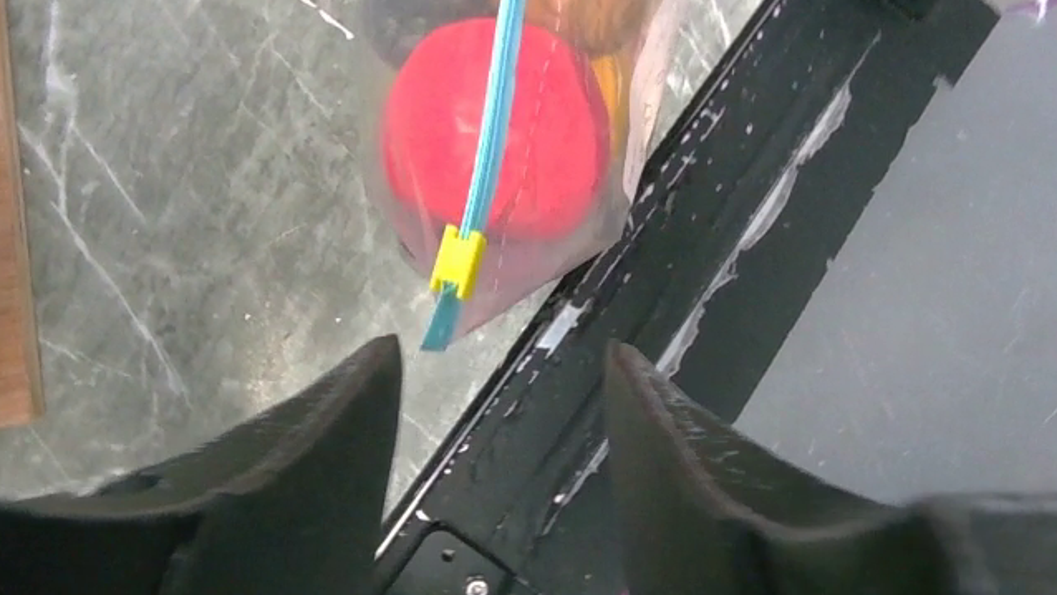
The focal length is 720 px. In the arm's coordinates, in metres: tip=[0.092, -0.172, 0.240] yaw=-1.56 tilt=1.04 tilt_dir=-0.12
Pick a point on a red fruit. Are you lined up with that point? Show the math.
Red fruit: at (562, 140)
Spot straight below the gripper: (426, 361)
Error right in the picture ≈ 0.031 m
Error up in the picture ≈ 0.071 m
Picture right, in the arm's axes = (cos(yaw), sin(yaw)) = (cos(-1.56), sin(-1.56)) = (0.011, -1.000)
Picture up, in the arm's axes = (-sin(yaw), cos(yaw)) = (1.000, 0.011)
Move = error right × picture right + error up × picture up = 0.031 × (0.011, -1.000) + 0.071 × (1.000, 0.011) = (0.071, -0.030) m
Goal = tip + move = (0.092, -0.172) + (0.071, -0.030) = (0.163, -0.202) m
Length of the move = √(0.071² + (-0.030)²) = 0.077 m
Lined up (within 0.02 m)? 0.077 ≥ 0.02, so no
